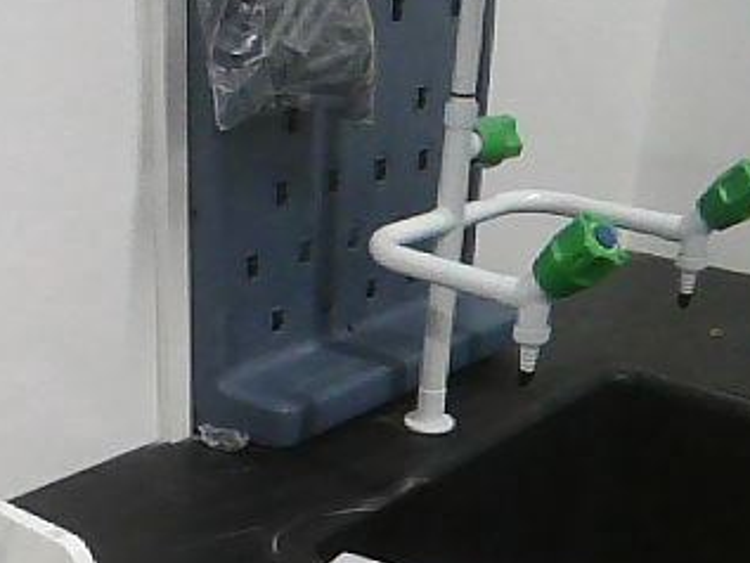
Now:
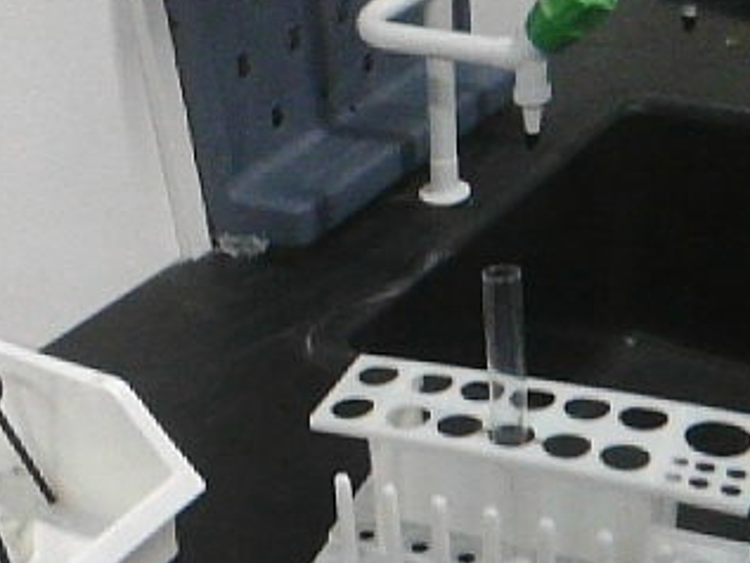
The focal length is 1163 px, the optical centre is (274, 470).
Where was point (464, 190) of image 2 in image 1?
[448, 423]
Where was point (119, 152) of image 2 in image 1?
[116, 325]
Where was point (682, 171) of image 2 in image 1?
[661, 443]
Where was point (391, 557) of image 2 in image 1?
out of view
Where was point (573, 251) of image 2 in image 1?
[547, 502]
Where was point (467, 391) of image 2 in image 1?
out of view
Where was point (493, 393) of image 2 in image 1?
out of view
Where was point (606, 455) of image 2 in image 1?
out of view
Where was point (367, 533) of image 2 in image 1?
out of view
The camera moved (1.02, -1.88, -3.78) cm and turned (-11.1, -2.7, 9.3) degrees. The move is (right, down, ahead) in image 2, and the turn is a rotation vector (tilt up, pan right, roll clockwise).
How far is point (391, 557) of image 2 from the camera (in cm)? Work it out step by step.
In image 1: out of view, so can't triangulate
Depth by eye ≈ 64.2 cm
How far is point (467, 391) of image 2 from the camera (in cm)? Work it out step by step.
In image 1: out of view, so can't triangulate
Depth by eye ≈ 63.7 cm
